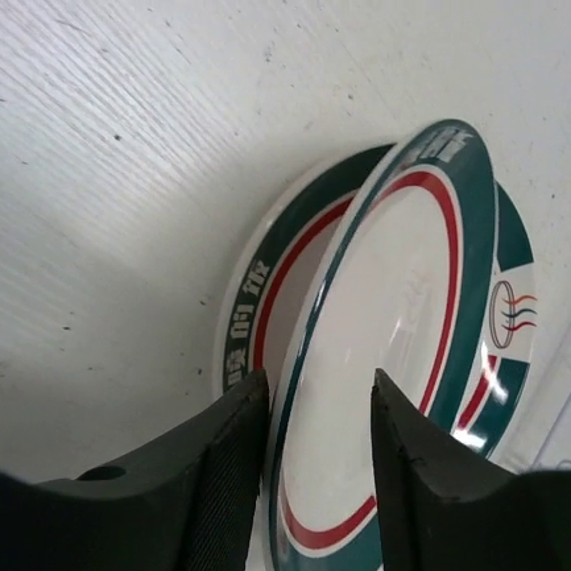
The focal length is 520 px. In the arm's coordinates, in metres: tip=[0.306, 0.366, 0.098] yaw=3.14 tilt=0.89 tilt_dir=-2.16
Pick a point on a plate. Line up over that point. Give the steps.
Plate: pixel (280, 260)
Spot straight below the gripper: (229, 339)
Error right in the image ≈ 0.023 m
Error up in the image ≈ 0.031 m
Image right, in the arm's axes = (cos(yaw), sin(yaw)) = (cos(3.14), sin(3.14)) = (-1.000, 0.002)
Image up, in the arm's axes = (-sin(yaw), cos(yaw)) = (-0.002, -1.000)
Move = error right × image right + error up × image up = 0.023 × (-1.000, 0.002) + 0.031 × (-0.002, -1.000) = (-0.023, -0.031) m
Target = tip + move = (0.306, 0.366) + (-0.023, -0.031) = (0.283, 0.335) m
Distance to move = √((-0.023)² + (-0.031)²) = 0.039 m
Already lined up (within 0.02 m)? 0.039 ≥ 0.02, so no
